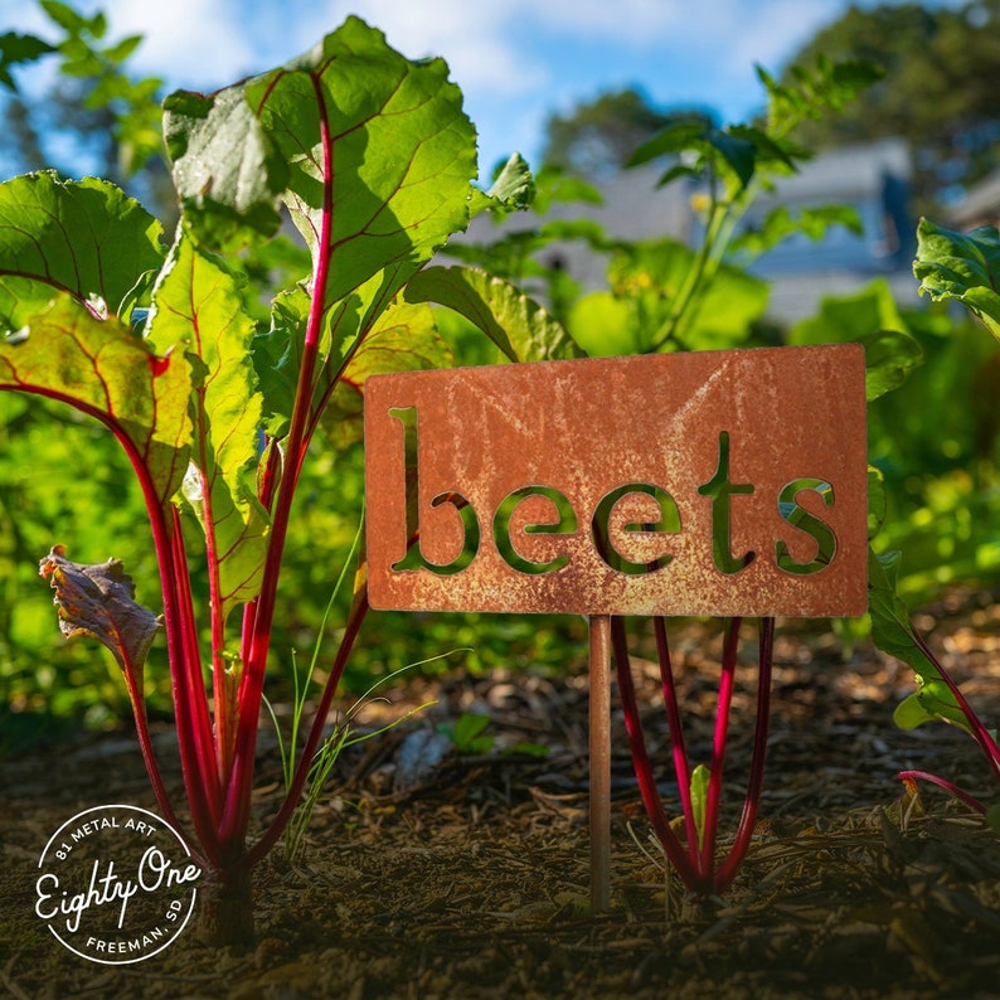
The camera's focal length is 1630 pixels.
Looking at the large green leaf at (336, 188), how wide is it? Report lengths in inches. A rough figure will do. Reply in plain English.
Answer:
Measured across, the large green leaf at (336, 188) comes to 4 in.
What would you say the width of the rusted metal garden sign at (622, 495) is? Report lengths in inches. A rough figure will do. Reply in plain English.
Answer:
The rusted metal garden sign at (622, 495) is roughly 7 in across.
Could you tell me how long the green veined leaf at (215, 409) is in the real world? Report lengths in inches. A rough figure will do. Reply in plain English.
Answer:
Measured end to end, the green veined leaf at (215, 409) is approximately 5 in.
